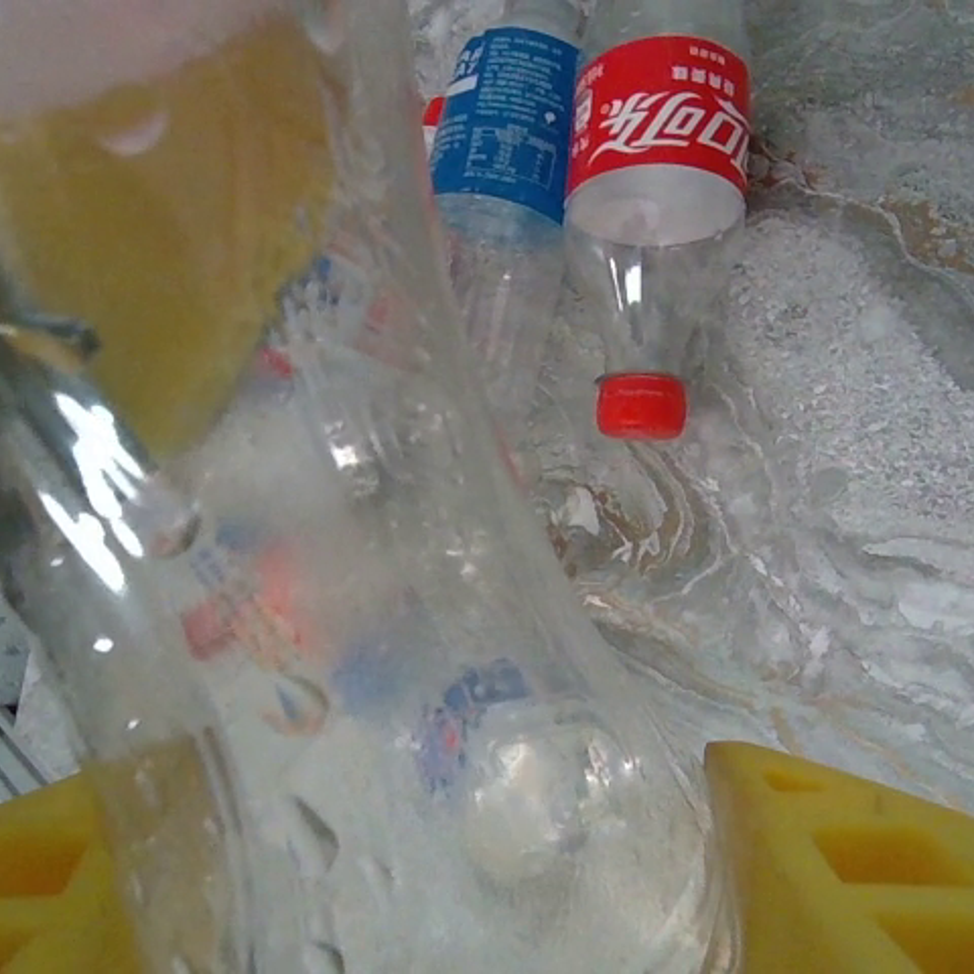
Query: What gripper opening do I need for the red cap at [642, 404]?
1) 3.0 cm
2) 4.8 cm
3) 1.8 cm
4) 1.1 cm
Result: 1
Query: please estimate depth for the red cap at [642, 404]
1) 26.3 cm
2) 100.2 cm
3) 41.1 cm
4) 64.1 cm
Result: 1
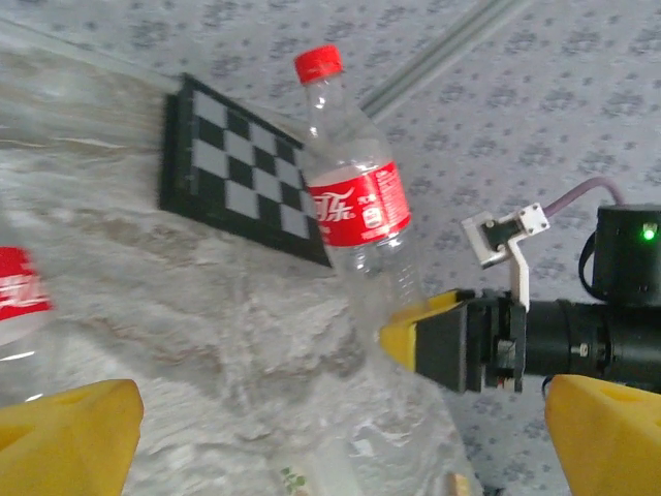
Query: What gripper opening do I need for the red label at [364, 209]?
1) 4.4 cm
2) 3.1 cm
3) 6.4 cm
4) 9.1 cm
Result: 1
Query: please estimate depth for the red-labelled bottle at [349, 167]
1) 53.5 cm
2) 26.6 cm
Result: 2
